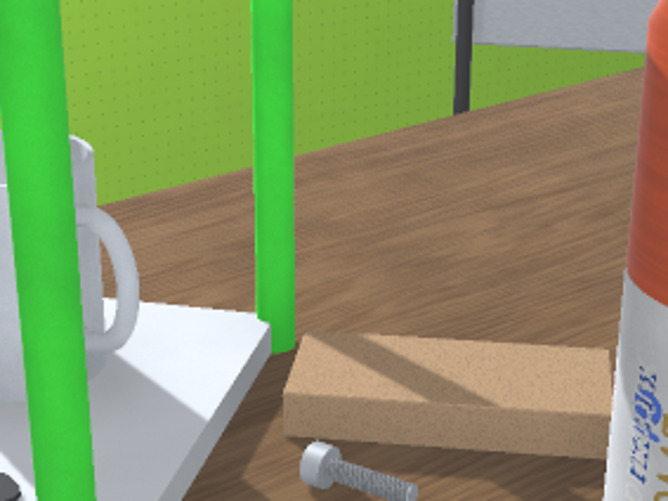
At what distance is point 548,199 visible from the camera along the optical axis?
956 millimetres

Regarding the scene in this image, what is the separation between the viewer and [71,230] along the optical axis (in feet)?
1.448

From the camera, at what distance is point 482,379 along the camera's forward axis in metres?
0.666

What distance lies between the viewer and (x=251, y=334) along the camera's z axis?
72.4 cm

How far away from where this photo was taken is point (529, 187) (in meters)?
0.977

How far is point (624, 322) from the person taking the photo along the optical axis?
451mm

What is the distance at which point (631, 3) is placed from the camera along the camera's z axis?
7.807 ft

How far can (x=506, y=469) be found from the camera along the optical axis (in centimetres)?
63.6
